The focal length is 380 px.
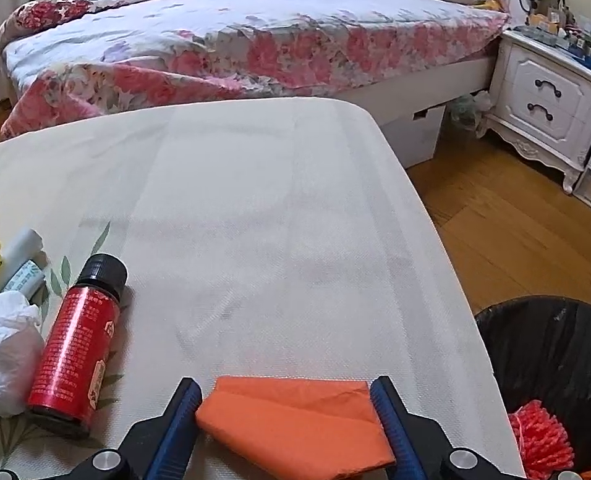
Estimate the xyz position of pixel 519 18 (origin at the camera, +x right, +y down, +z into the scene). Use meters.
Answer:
(1.064, -1.109, 1.375)

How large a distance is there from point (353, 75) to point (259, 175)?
77.3 cm

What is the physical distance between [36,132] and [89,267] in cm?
22.8

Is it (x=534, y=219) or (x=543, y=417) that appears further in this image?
(x=534, y=219)

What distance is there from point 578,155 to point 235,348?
5.616 feet

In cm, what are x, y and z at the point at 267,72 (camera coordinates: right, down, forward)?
(-5.2, -33.0, 69.5)

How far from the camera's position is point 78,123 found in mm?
272

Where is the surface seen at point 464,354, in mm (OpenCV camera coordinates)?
(64, 41, 130)

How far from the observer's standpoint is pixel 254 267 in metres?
0.159

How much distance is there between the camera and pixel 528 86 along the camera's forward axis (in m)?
1.287

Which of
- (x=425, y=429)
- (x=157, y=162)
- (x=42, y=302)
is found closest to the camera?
(x=425, y=429)

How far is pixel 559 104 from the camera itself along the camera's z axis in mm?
1219

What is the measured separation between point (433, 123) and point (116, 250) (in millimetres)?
1347

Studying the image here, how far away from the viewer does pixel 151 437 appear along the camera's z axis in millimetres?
77

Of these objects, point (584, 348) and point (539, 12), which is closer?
point (584, 348)

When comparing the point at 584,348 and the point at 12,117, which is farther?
the point at 12,117

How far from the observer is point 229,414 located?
9.6cm

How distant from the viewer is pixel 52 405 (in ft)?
0.299

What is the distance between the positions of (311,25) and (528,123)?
1166 mm

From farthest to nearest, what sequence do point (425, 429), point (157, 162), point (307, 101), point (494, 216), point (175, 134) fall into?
point (494, 216), point (307, 101), point (175, 134), point (157, 162), point (425, 429)

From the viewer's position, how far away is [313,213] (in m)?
0.185

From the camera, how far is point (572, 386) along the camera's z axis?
222mm

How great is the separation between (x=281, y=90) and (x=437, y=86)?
73.7 centimetres
